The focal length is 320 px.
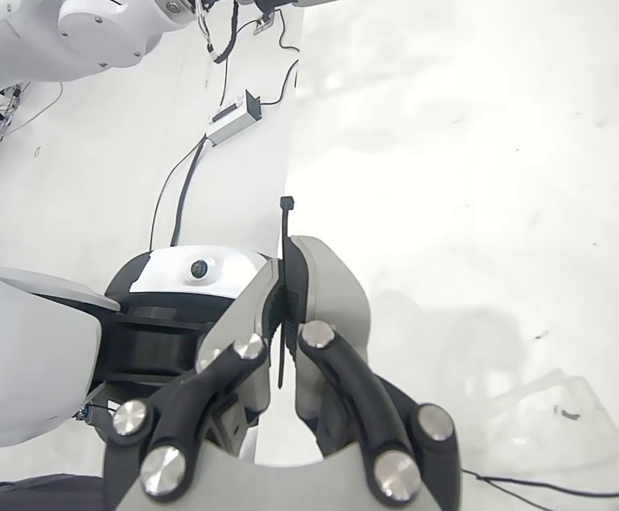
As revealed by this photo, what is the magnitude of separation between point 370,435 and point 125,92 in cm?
251.7

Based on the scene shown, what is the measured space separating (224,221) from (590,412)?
3.976 ft

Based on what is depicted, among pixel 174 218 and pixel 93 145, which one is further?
pixel 93 145

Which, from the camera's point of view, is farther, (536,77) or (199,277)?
(199,277)

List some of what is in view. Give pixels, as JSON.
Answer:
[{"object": "black zip tie", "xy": [285, 218]}]

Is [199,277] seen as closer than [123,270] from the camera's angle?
Yes

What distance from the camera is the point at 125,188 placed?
163.0 centimetres

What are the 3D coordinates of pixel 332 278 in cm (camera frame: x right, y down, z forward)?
(0.8, 0.7, 10.7)

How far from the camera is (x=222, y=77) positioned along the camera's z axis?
5.071 ft

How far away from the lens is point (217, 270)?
0.756 metres

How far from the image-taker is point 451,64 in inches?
10.63

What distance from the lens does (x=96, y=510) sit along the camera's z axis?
21.64 inches

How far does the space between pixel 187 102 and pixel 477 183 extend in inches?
69.39

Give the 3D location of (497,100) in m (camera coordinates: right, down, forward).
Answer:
(0.141, -0.116, 0.246)

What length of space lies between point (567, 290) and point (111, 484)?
241 mm

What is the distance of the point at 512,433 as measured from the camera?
0.628 ft

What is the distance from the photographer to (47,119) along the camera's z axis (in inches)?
96.05

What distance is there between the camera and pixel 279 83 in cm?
135.2
